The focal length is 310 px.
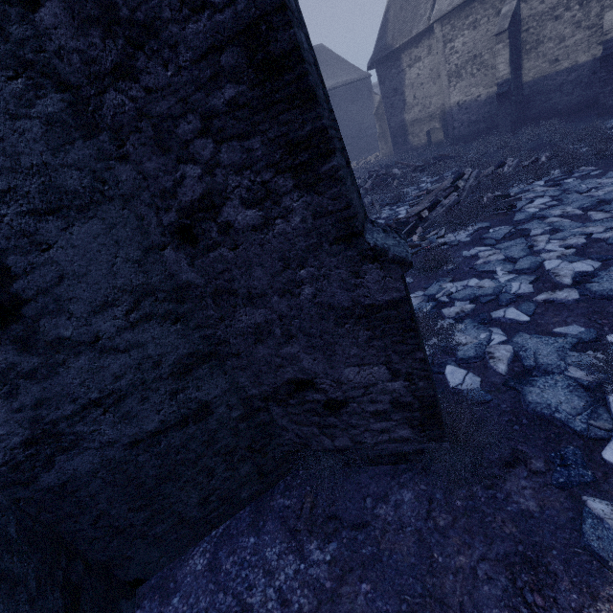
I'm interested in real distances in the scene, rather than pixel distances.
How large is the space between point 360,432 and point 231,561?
1748 millimetres

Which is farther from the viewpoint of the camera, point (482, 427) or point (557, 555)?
point (482, 427)

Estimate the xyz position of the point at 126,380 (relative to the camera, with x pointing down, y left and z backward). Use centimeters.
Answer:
(61, 147, -251)

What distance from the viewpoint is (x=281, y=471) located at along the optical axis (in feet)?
11.4

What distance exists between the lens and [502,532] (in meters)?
2.43

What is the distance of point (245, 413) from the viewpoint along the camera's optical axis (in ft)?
10.1

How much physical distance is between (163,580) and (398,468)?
2581mm

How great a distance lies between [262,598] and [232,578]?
1.24 feet

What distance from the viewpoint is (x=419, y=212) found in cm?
904

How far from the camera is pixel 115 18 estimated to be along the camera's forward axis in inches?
67.3

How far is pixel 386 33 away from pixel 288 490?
95.5 feet

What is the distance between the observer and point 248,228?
2.18m

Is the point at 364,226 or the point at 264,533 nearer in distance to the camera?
the point at 364,226

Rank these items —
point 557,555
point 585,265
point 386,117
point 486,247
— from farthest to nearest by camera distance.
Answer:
point 386,117 > point 486,247 > point 585,265 > point 557,555

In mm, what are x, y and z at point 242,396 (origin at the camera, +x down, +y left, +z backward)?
(882, 627, -3018)

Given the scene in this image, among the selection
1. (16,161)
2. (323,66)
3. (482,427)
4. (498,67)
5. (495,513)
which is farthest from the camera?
(323,66)

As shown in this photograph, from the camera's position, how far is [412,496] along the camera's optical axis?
2881 millimetres

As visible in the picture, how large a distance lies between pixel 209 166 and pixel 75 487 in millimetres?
2787

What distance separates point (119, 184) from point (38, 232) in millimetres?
600

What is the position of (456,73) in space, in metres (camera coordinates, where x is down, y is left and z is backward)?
(-13.92, -8.95, -18.30)

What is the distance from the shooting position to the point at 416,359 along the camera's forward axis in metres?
2.50

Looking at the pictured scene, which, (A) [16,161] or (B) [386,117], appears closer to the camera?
(A) [16,161]

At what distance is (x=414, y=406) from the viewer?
9.02 feet
